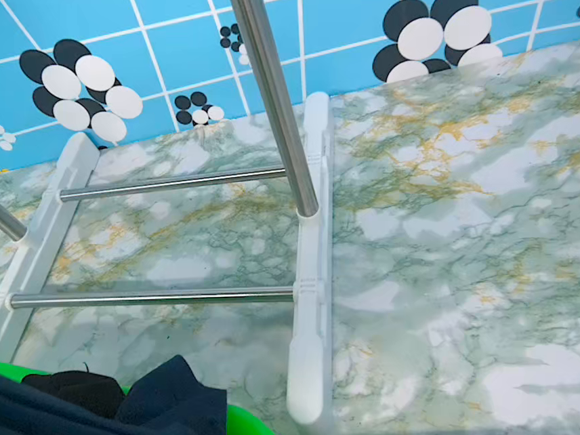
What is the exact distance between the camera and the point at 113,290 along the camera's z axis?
0.55 meters

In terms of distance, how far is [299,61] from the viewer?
2.051ft

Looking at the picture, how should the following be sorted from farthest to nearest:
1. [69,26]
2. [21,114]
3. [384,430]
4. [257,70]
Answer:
[21,114]
[69,26]
[384,430]
[257,70]

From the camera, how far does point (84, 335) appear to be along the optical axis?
52.0cm

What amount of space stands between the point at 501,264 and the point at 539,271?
0.03 metres

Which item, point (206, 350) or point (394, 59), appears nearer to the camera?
point (206, 350)

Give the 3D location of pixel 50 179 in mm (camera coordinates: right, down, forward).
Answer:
(-397, -60, 706)

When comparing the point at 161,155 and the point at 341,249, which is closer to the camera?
the point at 341,249

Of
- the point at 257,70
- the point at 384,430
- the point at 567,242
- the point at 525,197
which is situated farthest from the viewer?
the point at 525,197

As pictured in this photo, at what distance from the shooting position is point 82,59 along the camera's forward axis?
60.2 cm

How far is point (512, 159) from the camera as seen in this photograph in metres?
0.54

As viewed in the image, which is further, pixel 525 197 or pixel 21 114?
pixel 21 114

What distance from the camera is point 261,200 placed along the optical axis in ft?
1.91

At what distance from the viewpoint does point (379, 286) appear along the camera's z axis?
0.48 meters

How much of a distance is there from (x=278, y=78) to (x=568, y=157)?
348 mm

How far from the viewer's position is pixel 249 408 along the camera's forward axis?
0.43m

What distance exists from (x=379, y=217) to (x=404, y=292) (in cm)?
9.0

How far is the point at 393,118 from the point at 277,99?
0.936 feet

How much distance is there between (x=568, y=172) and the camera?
20.24 inches

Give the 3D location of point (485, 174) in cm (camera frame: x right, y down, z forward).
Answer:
(21.1, -4.5, 53.3)

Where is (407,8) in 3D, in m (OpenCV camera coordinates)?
(0.141, -0.241, 0.578)

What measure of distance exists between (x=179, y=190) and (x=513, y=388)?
1.437 feet

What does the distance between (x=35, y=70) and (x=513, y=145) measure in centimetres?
63.1
